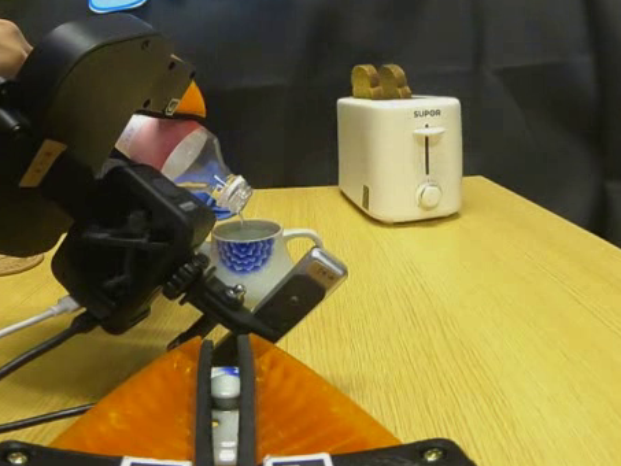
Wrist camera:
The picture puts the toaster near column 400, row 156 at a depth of 0.49 m.
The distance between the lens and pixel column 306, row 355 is 0.28 m.
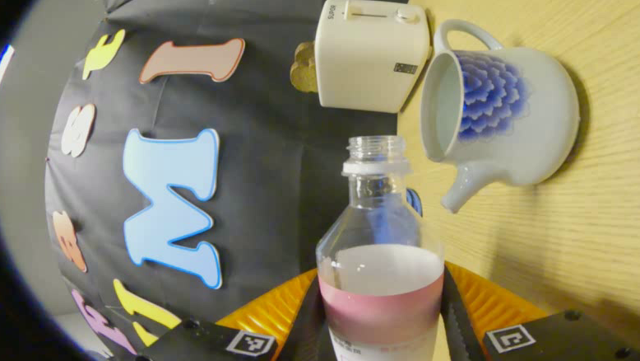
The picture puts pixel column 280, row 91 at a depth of 0.54 m.
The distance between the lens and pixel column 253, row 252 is 0.51 m.
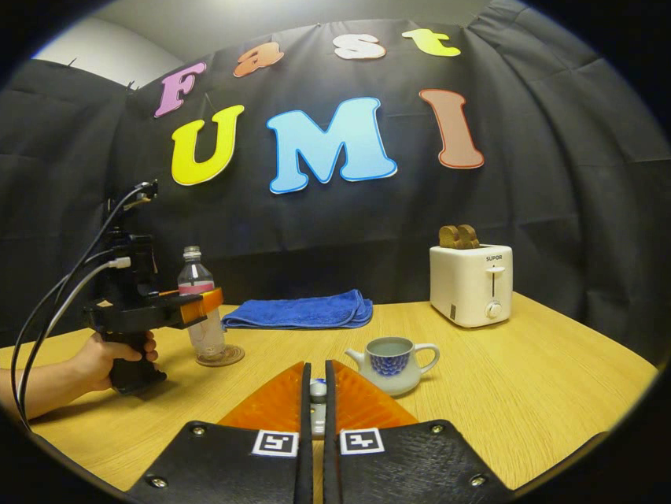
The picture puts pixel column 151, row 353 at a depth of 0.23 m.
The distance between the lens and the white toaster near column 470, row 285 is 0.40 m.
